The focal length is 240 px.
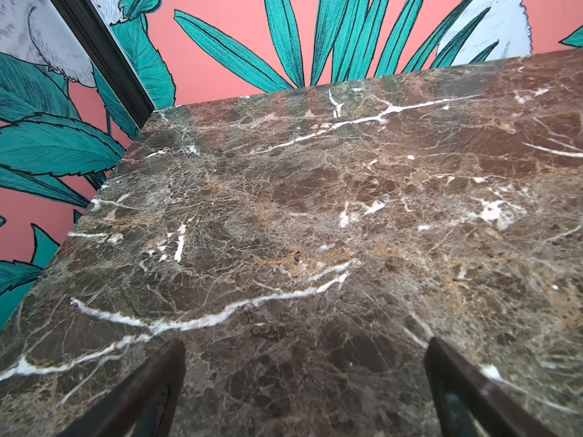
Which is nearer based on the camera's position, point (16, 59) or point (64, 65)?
point (16, 59)

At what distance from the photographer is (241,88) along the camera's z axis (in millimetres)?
401

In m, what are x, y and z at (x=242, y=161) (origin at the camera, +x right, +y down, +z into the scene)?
(-0.056, -0.062, 0.285)

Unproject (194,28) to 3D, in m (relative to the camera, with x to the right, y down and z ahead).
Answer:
(-0.136, -0.251, 0.345)

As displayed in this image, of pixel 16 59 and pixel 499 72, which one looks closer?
pixel 16 59

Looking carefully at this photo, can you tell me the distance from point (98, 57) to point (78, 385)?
0.393 meters

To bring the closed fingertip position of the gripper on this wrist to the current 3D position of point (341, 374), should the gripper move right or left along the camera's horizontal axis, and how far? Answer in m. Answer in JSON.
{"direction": "right", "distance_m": 0.027}

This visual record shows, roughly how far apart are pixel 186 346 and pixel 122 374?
0.141 ft

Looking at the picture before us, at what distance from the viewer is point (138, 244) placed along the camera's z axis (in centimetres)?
23.7

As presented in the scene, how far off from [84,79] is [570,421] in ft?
1.824

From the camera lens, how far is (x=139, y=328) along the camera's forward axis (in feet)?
0.617

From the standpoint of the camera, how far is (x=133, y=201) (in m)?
0.277

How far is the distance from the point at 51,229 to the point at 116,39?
0.869 ft

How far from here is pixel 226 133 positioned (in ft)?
1.068

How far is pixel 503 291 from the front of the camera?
0.507ft

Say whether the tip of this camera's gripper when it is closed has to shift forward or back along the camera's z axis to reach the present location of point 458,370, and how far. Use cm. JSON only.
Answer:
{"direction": "back", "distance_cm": 2.1}

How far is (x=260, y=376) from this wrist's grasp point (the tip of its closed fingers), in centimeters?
7.6

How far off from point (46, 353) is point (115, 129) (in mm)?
318

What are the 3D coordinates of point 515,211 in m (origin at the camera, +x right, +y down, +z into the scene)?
(0.177, -0.005, 0.185)

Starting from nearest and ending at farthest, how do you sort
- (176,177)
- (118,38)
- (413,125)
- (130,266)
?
(130,266) → (413,125) → (176,177) → (118,38)

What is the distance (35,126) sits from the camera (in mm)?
286

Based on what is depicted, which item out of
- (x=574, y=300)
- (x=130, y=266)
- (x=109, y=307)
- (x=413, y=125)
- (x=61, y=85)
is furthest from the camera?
(x=61, y=85)

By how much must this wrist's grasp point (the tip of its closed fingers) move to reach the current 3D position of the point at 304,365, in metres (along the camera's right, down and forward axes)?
(0.005, 0.036, 0.058)

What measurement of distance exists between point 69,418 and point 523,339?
0.278 m

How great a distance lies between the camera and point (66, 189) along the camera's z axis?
1.036 feet

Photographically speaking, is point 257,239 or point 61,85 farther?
point 61,85

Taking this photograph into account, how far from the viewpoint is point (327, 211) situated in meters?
0.220
